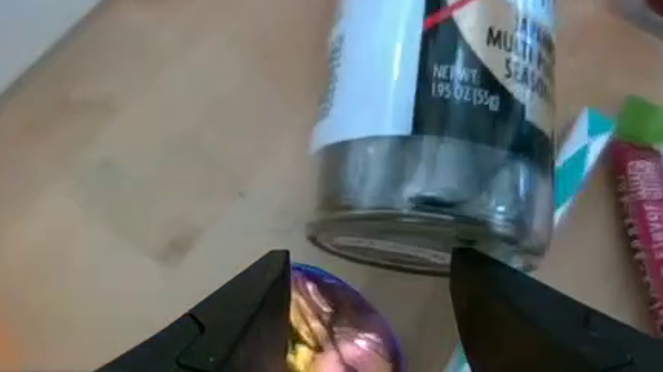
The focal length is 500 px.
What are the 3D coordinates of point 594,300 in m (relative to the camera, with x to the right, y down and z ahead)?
(0.076, 0.033, 0.146)

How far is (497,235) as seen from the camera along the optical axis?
0.095 meters

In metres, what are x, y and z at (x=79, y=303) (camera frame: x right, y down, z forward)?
(-0.071, 0.033, 0.138)

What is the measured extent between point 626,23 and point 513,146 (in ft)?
0.377

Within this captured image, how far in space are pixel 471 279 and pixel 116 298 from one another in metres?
0.099

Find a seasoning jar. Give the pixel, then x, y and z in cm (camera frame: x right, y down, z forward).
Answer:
(440,80), at (2.2, -2.1, 10.0)

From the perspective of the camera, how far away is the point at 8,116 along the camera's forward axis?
0.507 ft

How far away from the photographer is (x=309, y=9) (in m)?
0.173

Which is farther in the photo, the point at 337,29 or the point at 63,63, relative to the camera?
the point at 63,63

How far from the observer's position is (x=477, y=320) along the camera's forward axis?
93 millimetres

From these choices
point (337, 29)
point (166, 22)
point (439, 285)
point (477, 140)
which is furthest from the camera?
point (166, 22)

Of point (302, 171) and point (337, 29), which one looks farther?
point (302, 171)

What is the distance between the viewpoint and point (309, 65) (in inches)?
6.53

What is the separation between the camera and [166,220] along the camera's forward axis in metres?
0.147

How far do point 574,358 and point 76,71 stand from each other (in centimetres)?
16.2

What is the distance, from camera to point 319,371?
0.422 ft

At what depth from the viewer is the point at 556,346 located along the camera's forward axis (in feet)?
0.221

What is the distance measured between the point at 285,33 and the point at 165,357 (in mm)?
131
